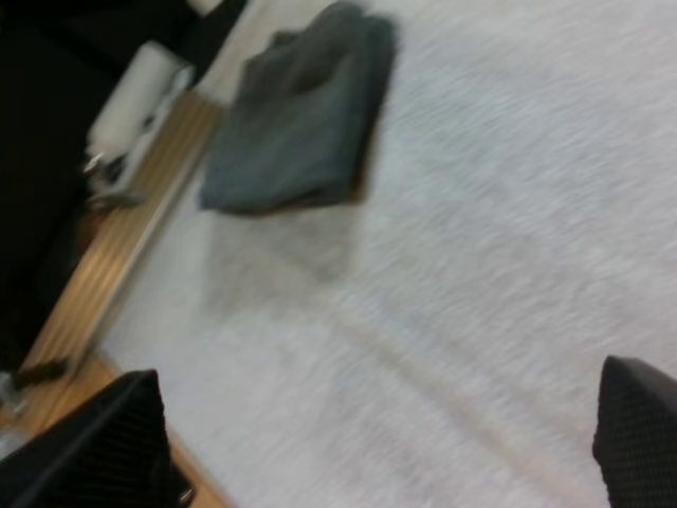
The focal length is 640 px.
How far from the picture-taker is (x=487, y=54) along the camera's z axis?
17.98 inches

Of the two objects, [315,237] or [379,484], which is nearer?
[379,484]

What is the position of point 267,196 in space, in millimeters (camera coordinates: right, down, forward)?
(-61, -52, 494)

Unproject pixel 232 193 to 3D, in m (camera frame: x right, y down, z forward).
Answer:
(-0.090, -0.056, 0.512)

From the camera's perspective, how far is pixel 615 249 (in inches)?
14.14

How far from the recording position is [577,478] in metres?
0.333

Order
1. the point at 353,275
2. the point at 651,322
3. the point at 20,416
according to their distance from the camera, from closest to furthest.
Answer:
the point at 651,322 → the point at 353,275 → the point at 20,416

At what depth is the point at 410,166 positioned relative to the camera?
1.527 ft

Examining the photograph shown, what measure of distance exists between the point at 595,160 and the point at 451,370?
0.152 metres

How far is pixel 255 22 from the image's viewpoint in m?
0.641

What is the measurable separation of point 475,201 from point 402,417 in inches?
5.79

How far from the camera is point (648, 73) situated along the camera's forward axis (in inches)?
14.96

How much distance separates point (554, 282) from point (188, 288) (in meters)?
0.326

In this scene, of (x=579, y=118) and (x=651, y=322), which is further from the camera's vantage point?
(x=579, y=118)

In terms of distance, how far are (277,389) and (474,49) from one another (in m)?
0.285

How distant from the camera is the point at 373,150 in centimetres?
49.2

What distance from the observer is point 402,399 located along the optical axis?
408mm
